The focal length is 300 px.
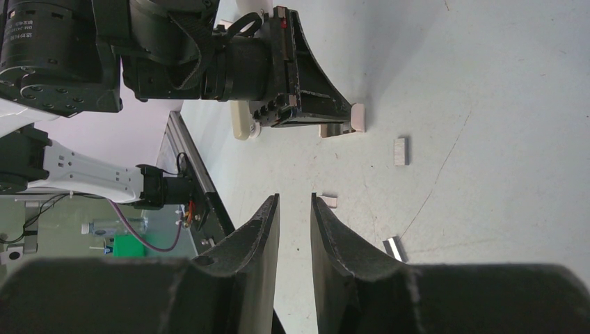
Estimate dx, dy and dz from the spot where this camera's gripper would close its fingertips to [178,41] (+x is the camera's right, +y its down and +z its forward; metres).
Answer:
(-0.076, -0.098, 0.044)

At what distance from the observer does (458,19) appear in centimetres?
25.9

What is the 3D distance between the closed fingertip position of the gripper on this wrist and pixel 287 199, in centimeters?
28.1

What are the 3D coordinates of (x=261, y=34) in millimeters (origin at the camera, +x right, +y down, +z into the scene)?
(-33, -121, 272)

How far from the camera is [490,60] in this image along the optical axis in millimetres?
238

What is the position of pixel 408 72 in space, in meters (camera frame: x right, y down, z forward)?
(0.109, -0.093, 0.293)

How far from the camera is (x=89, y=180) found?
45.5 centimetres

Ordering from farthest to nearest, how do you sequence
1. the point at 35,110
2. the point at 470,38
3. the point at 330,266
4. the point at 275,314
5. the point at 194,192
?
the point at 194,192
the point at 275,314
the point at 470,38
the point at 35,110
the point at 330,266

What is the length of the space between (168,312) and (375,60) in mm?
337

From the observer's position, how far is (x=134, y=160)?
0.916 metres

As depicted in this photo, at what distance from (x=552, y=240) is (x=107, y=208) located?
1.099m

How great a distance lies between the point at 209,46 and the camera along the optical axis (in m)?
0.207

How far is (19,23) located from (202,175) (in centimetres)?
47.8

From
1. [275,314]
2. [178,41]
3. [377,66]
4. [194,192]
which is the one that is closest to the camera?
[178,41]

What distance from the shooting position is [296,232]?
40.9 centimetres

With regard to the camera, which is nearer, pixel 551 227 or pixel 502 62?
pixel 551 227

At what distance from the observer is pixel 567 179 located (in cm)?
19.7

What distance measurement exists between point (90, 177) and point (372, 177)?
42.3cm

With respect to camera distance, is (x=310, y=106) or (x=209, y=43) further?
(x=310, y=106)

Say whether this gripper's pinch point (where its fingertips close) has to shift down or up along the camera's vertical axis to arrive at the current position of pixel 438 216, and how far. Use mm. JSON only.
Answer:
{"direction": "down", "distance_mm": 26}

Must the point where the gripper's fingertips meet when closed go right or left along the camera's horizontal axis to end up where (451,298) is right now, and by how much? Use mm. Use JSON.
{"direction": "right", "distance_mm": 18}

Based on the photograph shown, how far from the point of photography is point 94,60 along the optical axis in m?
0.207

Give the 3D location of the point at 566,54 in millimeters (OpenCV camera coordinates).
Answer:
(183, -76, 202)

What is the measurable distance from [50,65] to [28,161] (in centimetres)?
26.2

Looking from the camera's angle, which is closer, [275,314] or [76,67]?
[76,67]

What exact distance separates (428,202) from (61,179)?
1.535ft

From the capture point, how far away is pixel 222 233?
577 millimetres
